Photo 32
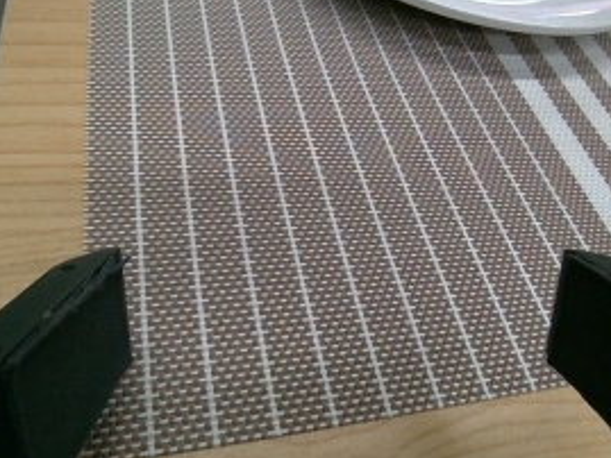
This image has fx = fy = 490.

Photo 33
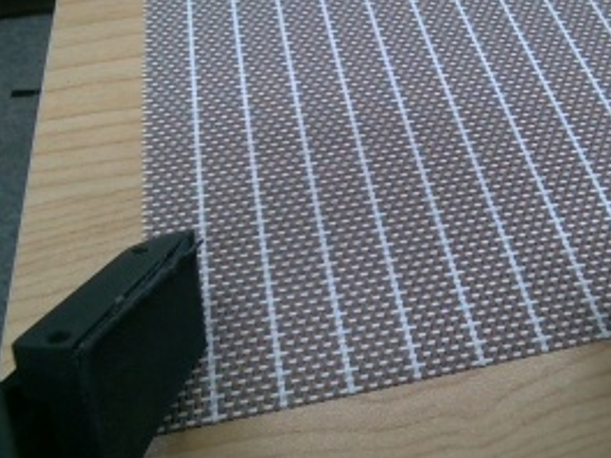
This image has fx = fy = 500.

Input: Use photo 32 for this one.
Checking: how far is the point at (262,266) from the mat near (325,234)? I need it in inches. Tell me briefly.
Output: Best guess: 0.8 inches.
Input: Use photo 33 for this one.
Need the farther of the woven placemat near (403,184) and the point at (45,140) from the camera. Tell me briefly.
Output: Probably the point at (45,140).
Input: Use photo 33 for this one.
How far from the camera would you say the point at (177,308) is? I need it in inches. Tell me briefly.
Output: Looks like 3.2 inches.
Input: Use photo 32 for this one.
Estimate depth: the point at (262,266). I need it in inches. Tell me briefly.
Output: I'd estimate 4.9 inches.
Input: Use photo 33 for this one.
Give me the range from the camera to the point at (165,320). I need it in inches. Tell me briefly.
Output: I'd say 3.1 inches.
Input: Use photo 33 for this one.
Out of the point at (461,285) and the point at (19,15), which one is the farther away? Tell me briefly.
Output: It's the point at (19,15).
